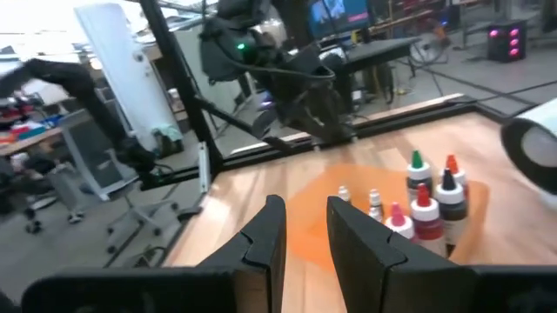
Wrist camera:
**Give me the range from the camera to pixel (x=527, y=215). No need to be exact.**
379 millimetres.

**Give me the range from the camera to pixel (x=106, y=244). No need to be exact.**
2380 millimetres.

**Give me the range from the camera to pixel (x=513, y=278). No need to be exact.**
35 millimetres.

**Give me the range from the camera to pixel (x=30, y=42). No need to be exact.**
3726 millimetres.

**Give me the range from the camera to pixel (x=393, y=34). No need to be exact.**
4208 millimetres.

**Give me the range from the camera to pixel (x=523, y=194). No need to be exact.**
415 millimetres.

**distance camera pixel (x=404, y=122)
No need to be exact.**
757 millimetres.

